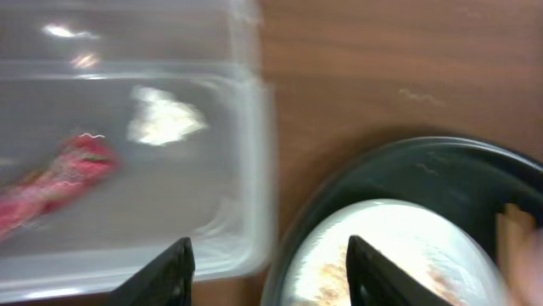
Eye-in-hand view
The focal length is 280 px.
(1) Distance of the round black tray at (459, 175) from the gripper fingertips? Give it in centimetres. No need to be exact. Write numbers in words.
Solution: Twenty-six centimetres
